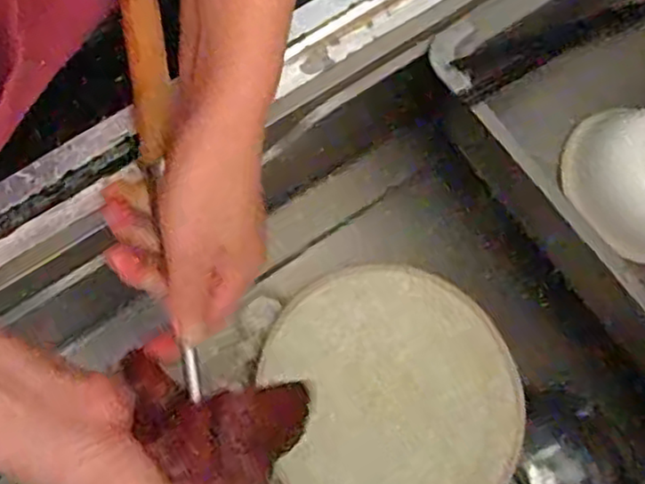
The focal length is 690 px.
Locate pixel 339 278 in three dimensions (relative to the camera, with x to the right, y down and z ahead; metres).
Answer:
(0.011, 0.027, 0.570)

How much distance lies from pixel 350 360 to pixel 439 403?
72 mm

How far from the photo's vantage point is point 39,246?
0.369 meters

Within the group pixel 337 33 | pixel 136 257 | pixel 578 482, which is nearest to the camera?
pixel 136 257

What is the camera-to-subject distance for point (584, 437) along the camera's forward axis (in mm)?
544

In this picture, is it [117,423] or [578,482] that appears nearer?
[117,423]

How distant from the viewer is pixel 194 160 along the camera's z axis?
11.85 inches

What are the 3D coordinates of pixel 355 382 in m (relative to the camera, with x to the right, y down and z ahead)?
(0.022, 0.105, 0.552)

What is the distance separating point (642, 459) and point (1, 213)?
45.0cm

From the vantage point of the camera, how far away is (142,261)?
1.110 ft

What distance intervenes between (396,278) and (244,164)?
0.290 meters

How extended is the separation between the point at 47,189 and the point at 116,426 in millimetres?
139

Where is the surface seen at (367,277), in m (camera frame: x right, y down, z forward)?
(0.033, 0.027, 0.572)

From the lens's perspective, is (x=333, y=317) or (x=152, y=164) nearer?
(x=152, y=164)

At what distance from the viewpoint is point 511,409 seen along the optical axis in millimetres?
555

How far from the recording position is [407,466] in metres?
0.537

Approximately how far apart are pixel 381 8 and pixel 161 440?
287 millimetres

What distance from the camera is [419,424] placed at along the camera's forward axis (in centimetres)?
54.8

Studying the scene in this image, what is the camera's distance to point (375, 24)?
0.433 metres

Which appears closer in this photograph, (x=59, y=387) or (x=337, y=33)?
(x=59, y=387)

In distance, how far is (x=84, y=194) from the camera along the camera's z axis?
0.378 metres

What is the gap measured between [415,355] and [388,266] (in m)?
0.071

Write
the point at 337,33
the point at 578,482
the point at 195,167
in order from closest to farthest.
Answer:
the point at 195,167, the point at 337,33, the point at 578,482
